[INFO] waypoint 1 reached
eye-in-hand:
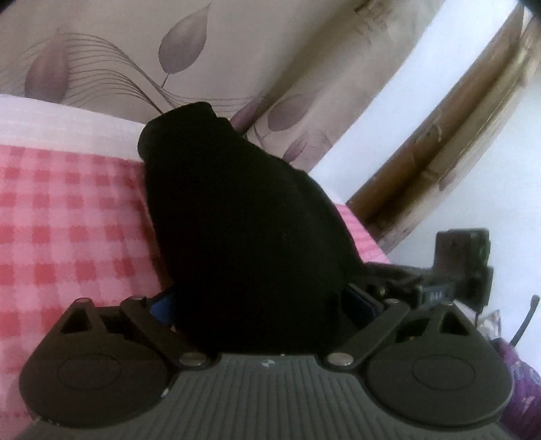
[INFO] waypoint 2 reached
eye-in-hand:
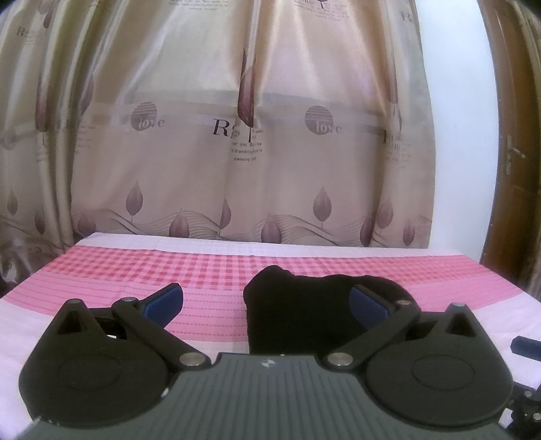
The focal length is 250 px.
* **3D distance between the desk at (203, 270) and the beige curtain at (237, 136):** 31.3 centimeters.
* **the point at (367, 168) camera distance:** 63.6 centimeters.
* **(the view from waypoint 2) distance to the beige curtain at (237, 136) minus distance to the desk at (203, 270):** 7.6 centimeters.
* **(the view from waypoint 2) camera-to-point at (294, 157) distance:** 61.7 centimeters.
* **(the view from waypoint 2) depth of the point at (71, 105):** 44.2 centimeters.
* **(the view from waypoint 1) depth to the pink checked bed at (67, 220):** 11.6 centimeters.
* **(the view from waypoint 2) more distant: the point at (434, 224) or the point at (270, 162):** The point at (434, 224).
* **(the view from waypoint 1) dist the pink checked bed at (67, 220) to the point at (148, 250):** 5.9 centimeters.
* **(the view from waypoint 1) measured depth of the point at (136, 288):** 12.5 centimeters.
